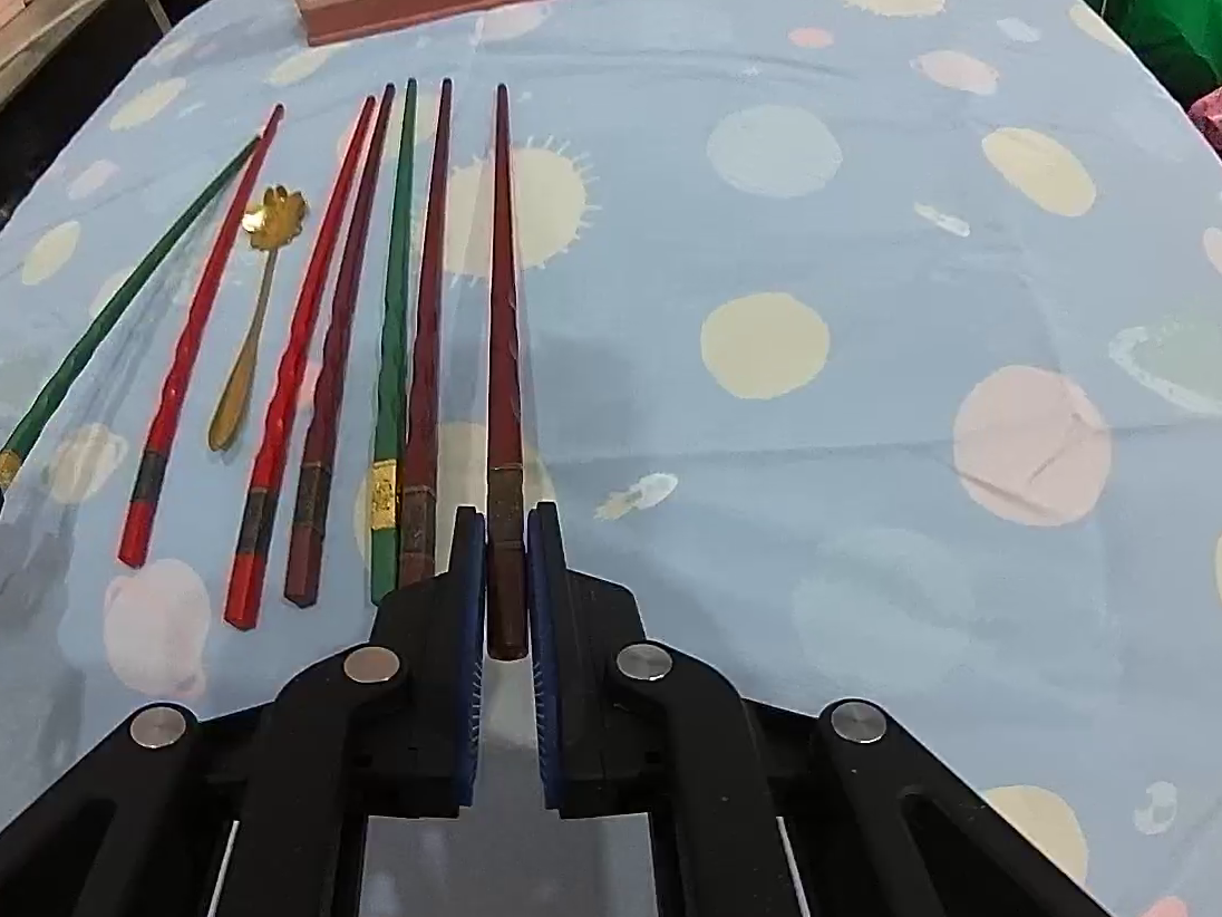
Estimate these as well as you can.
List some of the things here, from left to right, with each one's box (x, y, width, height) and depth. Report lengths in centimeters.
- red chopstick: [118, 104, 166, 464], 18.8 cm
- gold spoon: [207, 186, 101, 266], 25.5 cm
- red chopstick: [224, 95, 152, 535], 16.6 cm
- red chopstick: [283, 84, 112, 523], 16.3 cm
- red chopstick: [398, 78, 55, 508], 17.0 cm

